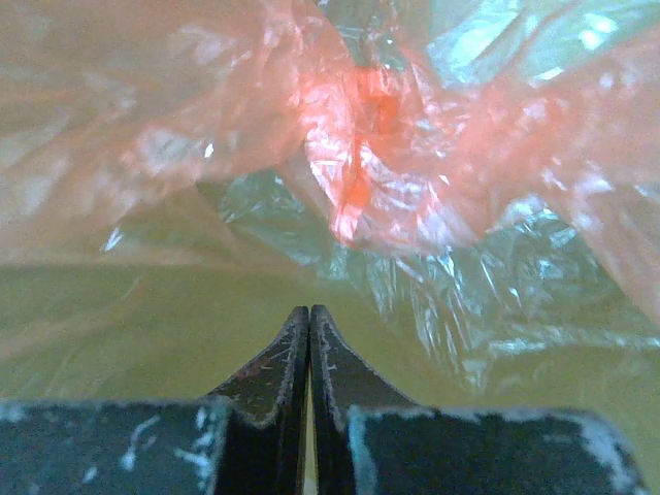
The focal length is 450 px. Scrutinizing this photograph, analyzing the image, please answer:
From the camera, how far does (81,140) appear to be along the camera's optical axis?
196mm

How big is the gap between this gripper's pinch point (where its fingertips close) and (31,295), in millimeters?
127

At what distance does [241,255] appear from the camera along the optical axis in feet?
0.68

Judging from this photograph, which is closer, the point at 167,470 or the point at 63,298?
the point at 167,470

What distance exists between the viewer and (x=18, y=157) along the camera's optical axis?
189mm

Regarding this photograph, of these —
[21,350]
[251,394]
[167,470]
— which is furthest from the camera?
[21,350]

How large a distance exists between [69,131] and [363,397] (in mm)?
188

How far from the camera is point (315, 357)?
0.334 ft

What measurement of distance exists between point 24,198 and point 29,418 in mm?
190

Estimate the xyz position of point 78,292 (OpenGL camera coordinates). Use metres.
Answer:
(-0.110, -0.020, -0.192)

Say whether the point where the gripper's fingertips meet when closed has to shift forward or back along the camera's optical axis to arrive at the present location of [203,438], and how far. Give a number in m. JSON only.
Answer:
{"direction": "back", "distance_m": 0.117}

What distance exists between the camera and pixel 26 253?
18.5 centimetres

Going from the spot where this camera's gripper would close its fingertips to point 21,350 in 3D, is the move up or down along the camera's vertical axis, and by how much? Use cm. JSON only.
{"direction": "down", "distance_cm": 2.1}

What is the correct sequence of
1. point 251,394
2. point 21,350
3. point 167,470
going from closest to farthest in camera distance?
1. point 167,470
2. point 251,394
3. point 21,350

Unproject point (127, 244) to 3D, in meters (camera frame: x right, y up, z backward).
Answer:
(-0.091, 0.001, -0.198)

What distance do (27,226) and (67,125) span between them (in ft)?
0.16

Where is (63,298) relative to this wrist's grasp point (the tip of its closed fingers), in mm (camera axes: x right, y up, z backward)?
(-109, -1, -41)

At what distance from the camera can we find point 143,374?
0.19 metres

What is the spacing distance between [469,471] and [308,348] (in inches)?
3.16

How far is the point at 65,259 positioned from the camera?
7.46 inches

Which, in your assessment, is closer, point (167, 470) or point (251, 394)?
point (167, 470)

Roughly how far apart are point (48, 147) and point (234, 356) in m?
0.12

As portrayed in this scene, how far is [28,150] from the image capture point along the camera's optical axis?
7.52 inches

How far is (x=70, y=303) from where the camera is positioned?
0.626ft

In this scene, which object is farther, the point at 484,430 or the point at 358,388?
the point at 358,388

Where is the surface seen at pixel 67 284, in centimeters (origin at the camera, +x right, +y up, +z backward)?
(-11.4, -1.6, -19.0)
